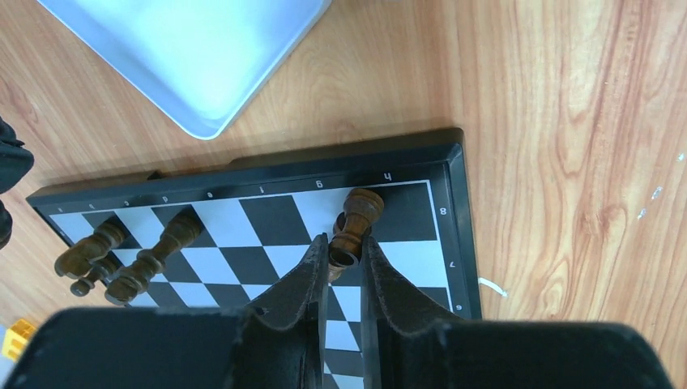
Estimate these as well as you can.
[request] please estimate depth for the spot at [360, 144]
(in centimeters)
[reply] It's about 15.5 centimeters away.
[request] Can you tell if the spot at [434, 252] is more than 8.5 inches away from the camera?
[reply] no
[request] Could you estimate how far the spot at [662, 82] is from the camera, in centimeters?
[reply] It's roughly 11.6 centimeters from the lens.
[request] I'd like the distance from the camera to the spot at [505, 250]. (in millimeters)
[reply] It's 173 millimeters away.
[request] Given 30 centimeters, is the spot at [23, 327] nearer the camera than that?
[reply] no
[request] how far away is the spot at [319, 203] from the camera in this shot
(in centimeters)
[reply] 16.4 centimeters or so.
